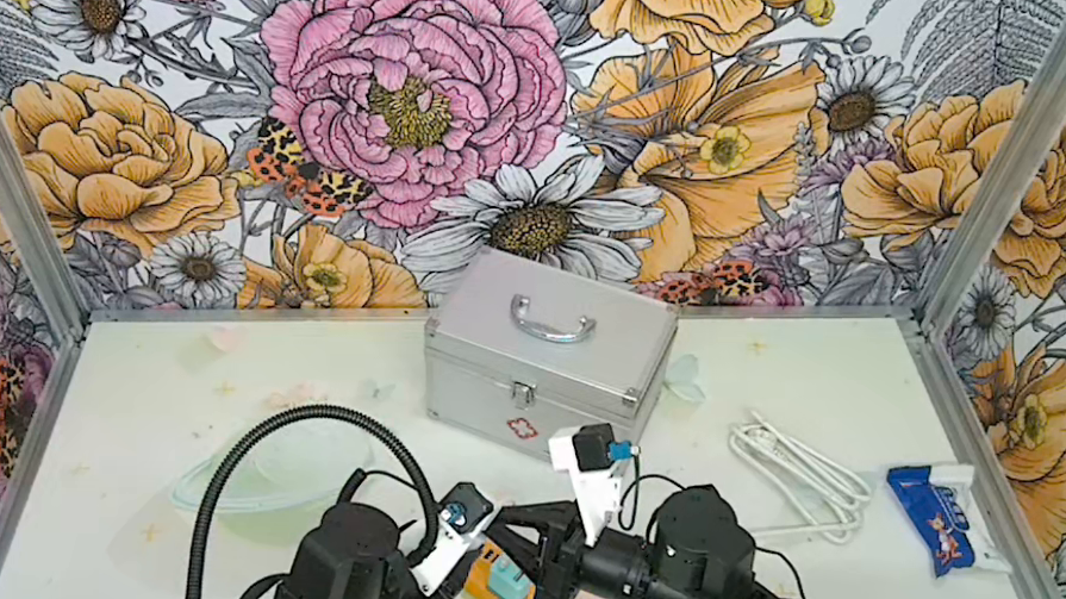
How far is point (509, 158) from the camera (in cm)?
109.0
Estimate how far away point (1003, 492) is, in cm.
111.6
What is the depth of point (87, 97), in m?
1.026
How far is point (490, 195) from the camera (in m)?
1.134
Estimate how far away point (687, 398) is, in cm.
115.3
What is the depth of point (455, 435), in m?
1.104
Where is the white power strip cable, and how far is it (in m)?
(828, 498), 1.031 m
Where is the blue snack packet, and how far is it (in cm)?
(939, 515), 99.6 cm
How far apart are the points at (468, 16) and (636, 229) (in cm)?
36.1
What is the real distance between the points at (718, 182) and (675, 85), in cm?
15.0
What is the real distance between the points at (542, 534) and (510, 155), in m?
0.525
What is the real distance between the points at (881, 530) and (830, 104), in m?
0.490
